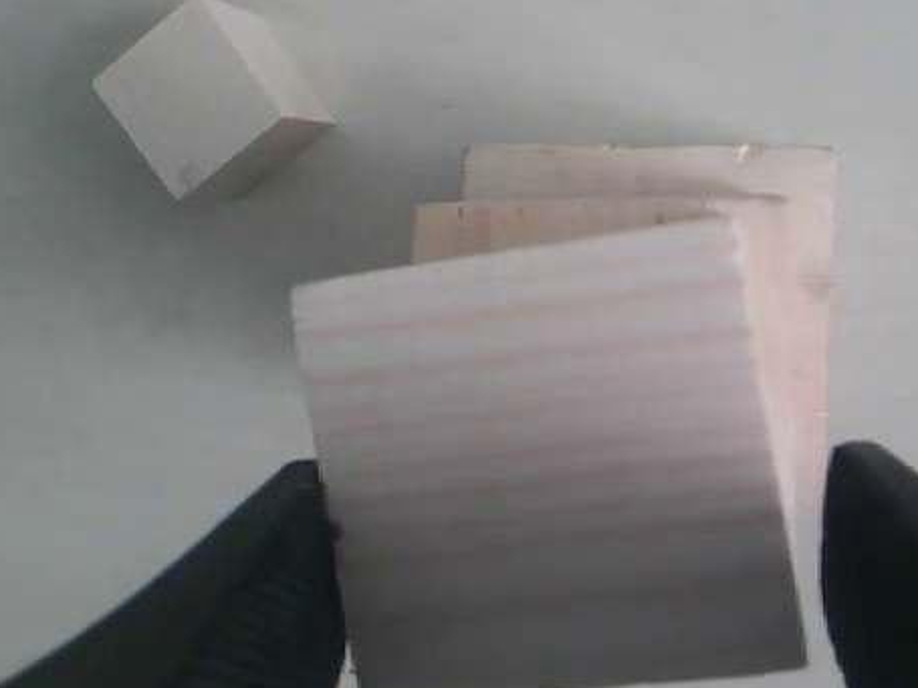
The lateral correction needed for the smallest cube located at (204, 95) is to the left.
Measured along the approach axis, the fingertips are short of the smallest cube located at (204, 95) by 6.6 inches.
